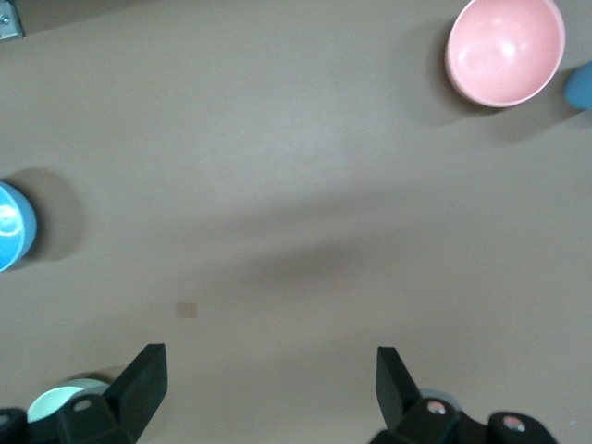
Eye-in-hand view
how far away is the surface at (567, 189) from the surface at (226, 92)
49.4 centimetres
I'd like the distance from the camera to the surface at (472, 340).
53.5 centimetres
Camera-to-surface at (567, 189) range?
49.9 centimetres
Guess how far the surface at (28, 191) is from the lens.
50.6 centimetres
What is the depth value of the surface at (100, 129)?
49.2 centimetres
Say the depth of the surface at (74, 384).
52.1 centimetres
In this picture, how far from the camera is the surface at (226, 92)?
48.4 centimetres
